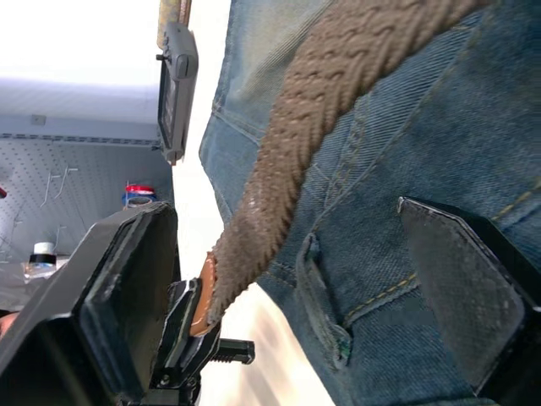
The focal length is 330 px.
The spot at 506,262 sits 2.5 in from the camera.
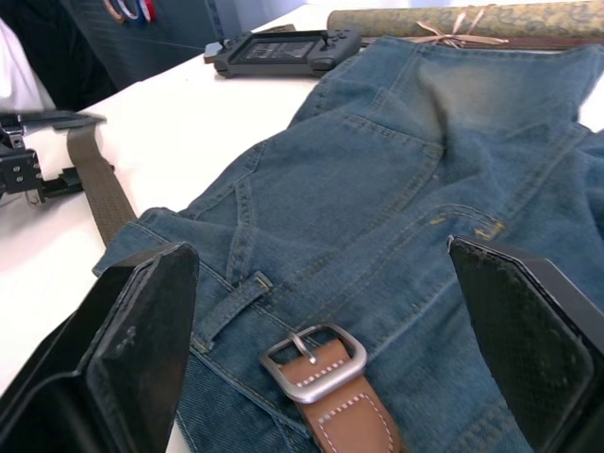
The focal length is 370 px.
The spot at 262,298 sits 8.3 in from the camera.
